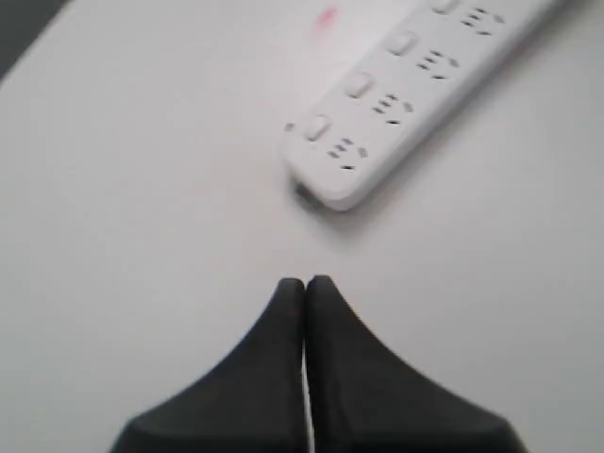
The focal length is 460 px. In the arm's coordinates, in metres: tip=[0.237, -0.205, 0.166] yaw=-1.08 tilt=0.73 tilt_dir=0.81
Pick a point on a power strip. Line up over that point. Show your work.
Power strip: pixel (415, 85)
Where the gripper would land: (383, 350)
Gap right in the picture: about 0.034 m
Gap up in the picture: about 0.165 m
Picture right, in the arm's axes = (cos(yaw), sin(yaw)) = (cos(-1.08), sin(-1.08)) = (0.471, -0.882)
Picture up, in the arm's axes = (-sin(yaw), cos(yaw)) = (0.882, 0.471)
Move = gap right * picture right + gap up * picture up = 0.034 * (0.471, -0.882) + 0.165 * (0.882, 0.471) = (0.162, 0.048) m
Target = tip + move = (0.237, -0.205) + (0.162, 0.048) = (0.399, -0.157) m
Distance to move = sqrt(0.162^2 + 0.048^2) = 0.169 m
Already lined up (within 0.02 m)? 0.169 >= 0.02, so no
